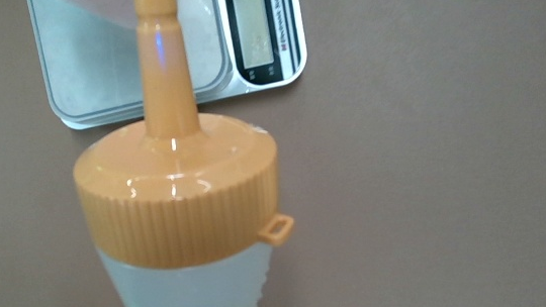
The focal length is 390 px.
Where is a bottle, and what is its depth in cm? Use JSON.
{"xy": [177, 188], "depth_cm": 8.2}
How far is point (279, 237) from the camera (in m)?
0.09
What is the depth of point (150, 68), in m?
0.09
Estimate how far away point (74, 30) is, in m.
0.29
